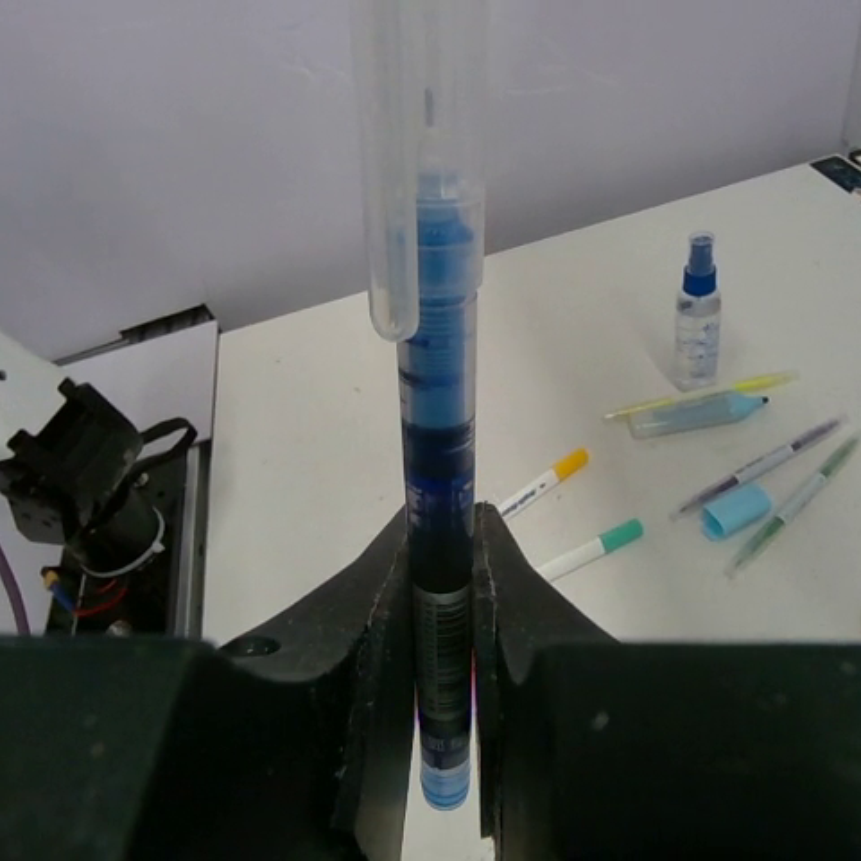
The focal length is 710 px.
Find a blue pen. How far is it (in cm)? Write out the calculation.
Location: (725, 408)
Endpoints: (631, 425), (767, 400)
Span in the image = √((767 - 631)² + (425 - 400)²) = 138 px
Physical span ≈ 10.4 cm
Distance from the camera = focal length × physical span / span in the image = 710 × 10.4 / 138 = 53.5 cm
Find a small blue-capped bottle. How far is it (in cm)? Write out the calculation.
Location: (698, 304)
Endpoints: (676, 310), (719, 312)
Span in the image = √((719 - 676)² + (312 - 310)²) = 43 px
Physical span ≈ 3.0 cm
Distance from the camera = focal length × physical span / span in the image = 710 × 3.0 / 43 = 49.5 cm
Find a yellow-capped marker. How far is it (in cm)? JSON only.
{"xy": [574, 461], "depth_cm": 52.0}
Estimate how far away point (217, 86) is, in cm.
62.2
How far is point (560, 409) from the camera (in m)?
0.568
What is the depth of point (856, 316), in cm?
58.0
